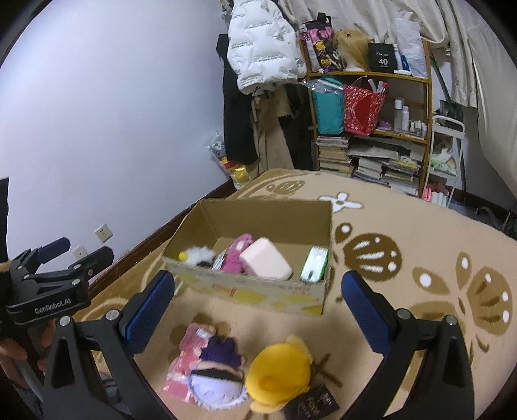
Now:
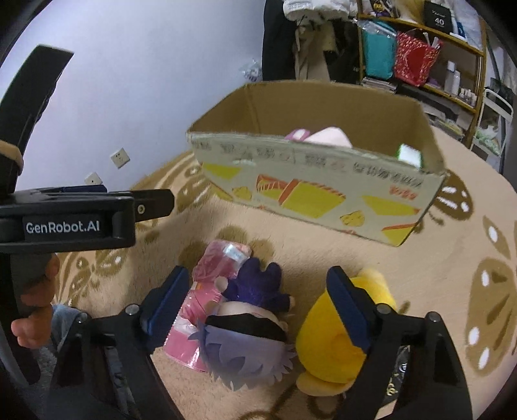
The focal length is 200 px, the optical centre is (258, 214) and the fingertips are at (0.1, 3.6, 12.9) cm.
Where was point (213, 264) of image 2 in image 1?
[191, 340]
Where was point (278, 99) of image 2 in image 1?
[226, 212]
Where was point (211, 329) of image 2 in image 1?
[194, 377]
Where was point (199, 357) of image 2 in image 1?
[190, 394]
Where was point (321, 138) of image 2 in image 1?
[253, 251]
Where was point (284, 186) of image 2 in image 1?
[229, 290]
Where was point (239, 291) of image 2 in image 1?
[208, 355]
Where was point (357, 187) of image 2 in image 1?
[270, 292]
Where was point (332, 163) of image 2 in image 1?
[251, 282]
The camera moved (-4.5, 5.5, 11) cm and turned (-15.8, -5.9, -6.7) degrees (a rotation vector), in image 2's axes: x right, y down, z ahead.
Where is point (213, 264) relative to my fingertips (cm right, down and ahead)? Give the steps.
Match in image 1: (191, 340)
Lens distortion: too large to triangulate
Depth ≈ 18.7 cm
Right of the camera ≈ -4.4 cm
Down from the camera ≈ 4.9 cm
Offset = (right, down, depth) − fingertips = (-4.4, 4.9, 18.7) − (0.1, 3.6, 12.9) = (-4.5, 1.3, 5.8) cm
Would the fingertips close on that exact spot? no
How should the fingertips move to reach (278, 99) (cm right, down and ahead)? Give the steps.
Match in image 1: (226, 212)
Lens distortion: too large to triangulate
Depth ≈ 25.4 cm
Right of the camera ≈ 3.0 cm
Down from the camera ≈ -16.6 cm
Offset = (right, down, depth) − fingertips = (3.0, -16.6, 25.4) − (0.1, 3.6, 12.9) = (2.9, -20.2, 12.5) cm
Would the fingertips close on that exact spot? no
